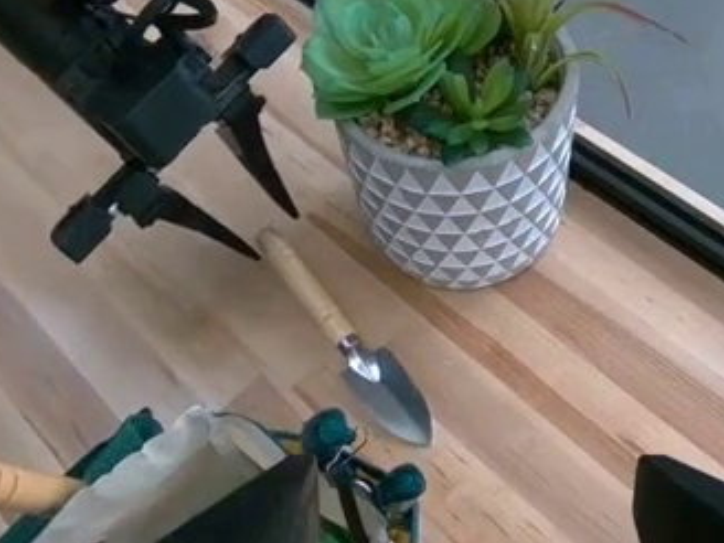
Operator: Robot, how far forward along the gripper's axis is the small wooden-handled trowel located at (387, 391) from your fingertips in mm? Reply in plain English.
Robot: Along the gripper's pointing direction, the small wooden-handled trowel lies ahead of the fingertips by 300 mm.
Operator: Along the approach axis only, how far from the fingertips to the wooden handle located at (292, 270) in mm? Reply in plain English.
Robot: Only counting the approach direction, the wooden handle located at (292, 270) is forward of the fingertip plane by 361 mm.
Operator: What direction, left or right, puts the gripper in line with the wooden handle located at (292, 270)? Reply in plain English.
Robot: Relative to the end effector, the wooden handle located at (292, 270) falls on the left.
Operator: Exercise: find the lateral displacement from the fingertips to the small wooden-handled trowel. In mm, please. Reply in plain English.
Robot: Measured sideways from the fingers, the position of the small wooden-handled trowel is 32 mm left.
